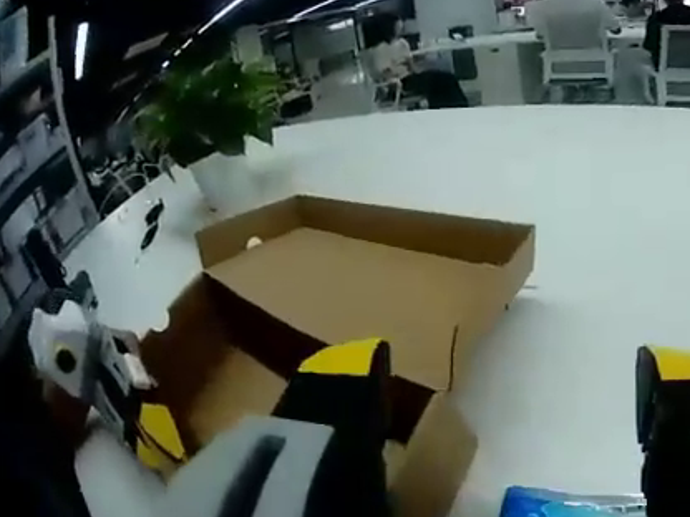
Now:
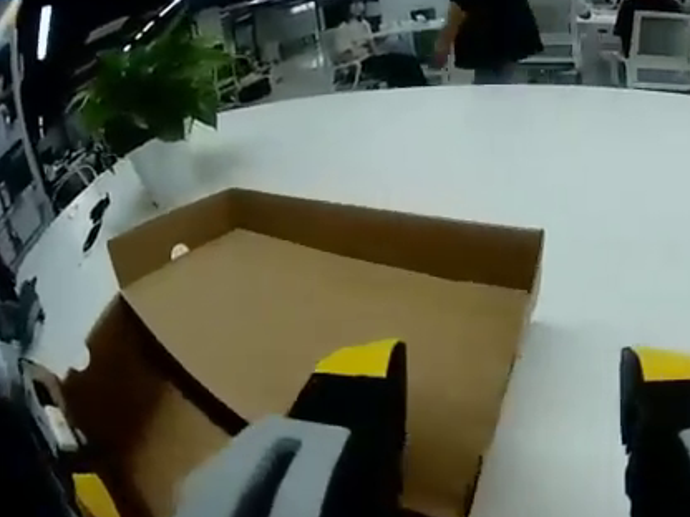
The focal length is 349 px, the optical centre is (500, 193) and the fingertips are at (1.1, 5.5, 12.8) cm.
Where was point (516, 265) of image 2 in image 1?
[509, 250]
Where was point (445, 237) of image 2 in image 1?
[457, 230]
